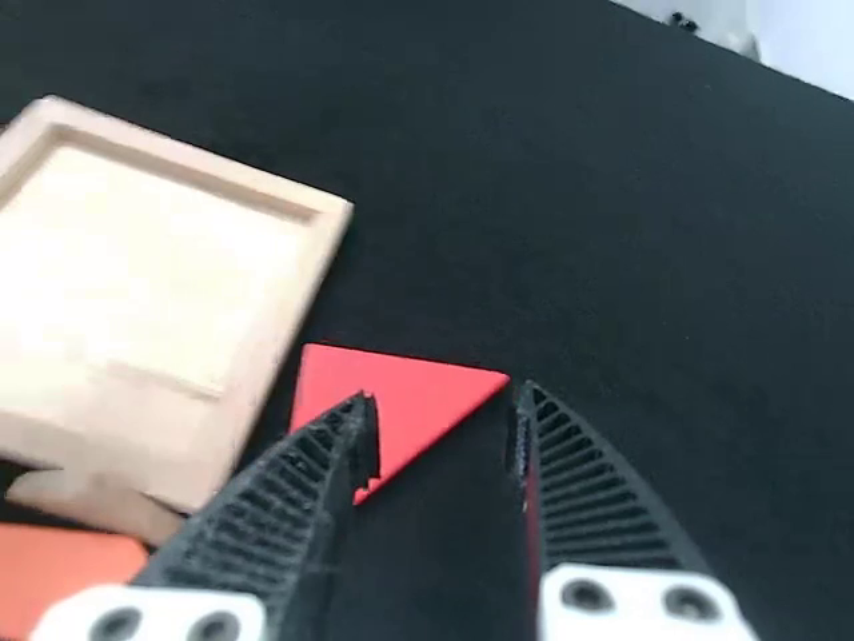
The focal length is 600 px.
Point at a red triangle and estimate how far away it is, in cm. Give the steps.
Location: (394, 402)
Opposite edges: (386, 483), (406, 357)
Apparent size = √((406 - 386)² + (483 - 357)²) = 128 px
Physical size ≈ 4.0 cm
Distance = focal length · physical size / apparent size = 600 · 4.0 / 128 = 18.8 cm
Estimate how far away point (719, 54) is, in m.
0.352
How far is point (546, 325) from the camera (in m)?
0.226
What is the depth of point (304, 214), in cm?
22.3
